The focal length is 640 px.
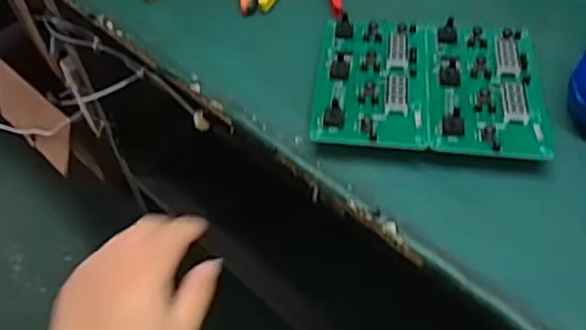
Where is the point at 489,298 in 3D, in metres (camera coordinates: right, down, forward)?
(0.146, 0.097, 0.497)

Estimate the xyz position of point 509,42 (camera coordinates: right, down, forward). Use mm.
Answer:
(210, -120, 617)

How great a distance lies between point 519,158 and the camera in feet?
1.762

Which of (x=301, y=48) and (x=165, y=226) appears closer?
(x=165, y=226)

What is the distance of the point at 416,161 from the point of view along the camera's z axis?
0.560m

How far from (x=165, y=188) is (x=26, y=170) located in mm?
505

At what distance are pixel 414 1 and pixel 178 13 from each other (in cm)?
25.6

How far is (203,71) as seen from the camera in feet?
2.092

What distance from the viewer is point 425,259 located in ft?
1.716

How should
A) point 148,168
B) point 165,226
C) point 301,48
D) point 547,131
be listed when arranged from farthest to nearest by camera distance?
point 148,168 → point 301,48 → point 547,131 → point 165,226

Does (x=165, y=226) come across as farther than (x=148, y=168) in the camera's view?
No

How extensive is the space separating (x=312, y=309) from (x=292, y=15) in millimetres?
501

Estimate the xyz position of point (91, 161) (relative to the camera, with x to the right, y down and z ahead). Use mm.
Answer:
(-414, -9, 1304)

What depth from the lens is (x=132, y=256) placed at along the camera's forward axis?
15.39 inches

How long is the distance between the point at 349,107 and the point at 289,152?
0.068 meters

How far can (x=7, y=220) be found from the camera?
1419 mm

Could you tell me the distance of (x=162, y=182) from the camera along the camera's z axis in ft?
3.603

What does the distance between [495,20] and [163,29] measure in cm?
34.6

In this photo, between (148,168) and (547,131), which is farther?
(148,168)

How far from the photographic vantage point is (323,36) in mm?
643

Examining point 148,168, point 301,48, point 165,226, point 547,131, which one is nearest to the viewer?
point 165,226

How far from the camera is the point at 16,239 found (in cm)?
141.2

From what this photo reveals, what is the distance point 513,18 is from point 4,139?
1183 millimetres
